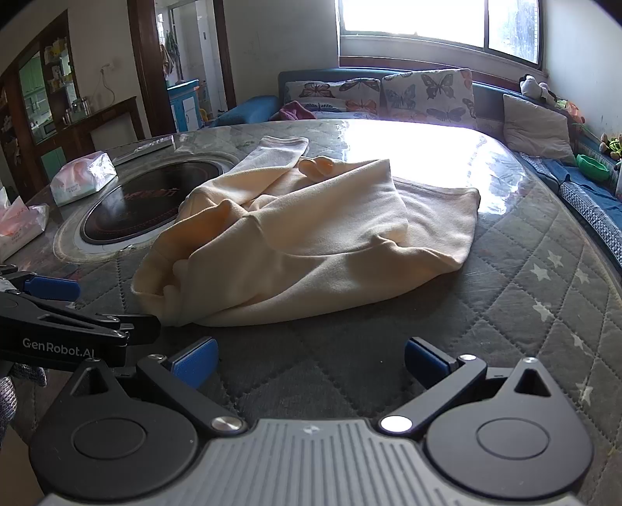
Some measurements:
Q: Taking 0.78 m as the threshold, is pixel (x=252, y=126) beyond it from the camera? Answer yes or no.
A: no
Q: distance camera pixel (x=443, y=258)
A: 0.17 m
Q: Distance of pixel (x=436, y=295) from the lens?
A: 0.19 m
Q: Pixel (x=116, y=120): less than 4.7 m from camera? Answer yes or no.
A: yes
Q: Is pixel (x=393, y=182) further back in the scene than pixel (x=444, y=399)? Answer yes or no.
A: yes
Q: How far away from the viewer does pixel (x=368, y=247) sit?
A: 0.19 m
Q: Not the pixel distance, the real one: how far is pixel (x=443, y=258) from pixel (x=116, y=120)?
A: 2.86 m
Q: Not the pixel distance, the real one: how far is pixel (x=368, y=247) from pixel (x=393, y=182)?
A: 0.15 m
